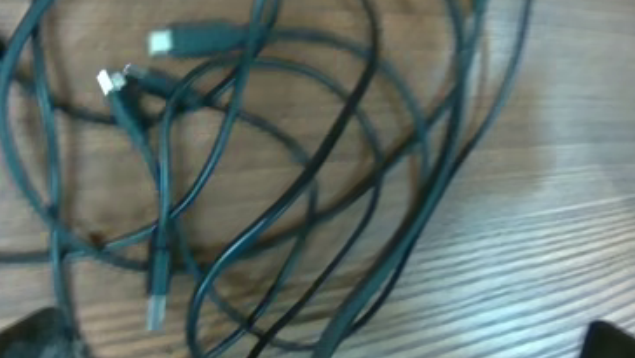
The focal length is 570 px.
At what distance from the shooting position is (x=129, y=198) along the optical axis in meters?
0.210

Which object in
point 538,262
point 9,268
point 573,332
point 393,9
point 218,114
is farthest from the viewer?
point 573,332

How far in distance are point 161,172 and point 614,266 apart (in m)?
0.280

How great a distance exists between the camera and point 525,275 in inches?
12.17

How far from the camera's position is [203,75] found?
21.4cm

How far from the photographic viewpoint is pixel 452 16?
262 mm

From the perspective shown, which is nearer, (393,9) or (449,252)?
(393,9)

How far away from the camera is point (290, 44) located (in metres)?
0.228

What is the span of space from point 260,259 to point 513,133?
147 mm

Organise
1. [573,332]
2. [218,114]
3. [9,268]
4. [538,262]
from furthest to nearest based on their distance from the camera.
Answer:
[573,332] → [538,262] → [218,114] → [9,268]

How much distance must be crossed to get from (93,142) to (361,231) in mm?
120

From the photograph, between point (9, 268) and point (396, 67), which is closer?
point (9, 268)

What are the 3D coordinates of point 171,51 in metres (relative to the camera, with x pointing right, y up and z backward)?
(-0.053, 0.047, -0.207)

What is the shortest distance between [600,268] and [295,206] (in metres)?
0.208

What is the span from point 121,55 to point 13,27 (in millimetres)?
35

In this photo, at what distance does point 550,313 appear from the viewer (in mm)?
323

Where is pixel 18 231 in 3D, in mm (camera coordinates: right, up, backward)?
(-101, -17, -196)

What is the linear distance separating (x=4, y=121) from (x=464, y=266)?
0.702ft

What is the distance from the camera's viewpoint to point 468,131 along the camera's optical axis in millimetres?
276

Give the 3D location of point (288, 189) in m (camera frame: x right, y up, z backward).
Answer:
(-0.012, -0.004, -0.238)

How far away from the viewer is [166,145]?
210 mm

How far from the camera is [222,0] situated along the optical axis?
21.3 centimetres

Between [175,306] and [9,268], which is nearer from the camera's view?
[9,268]
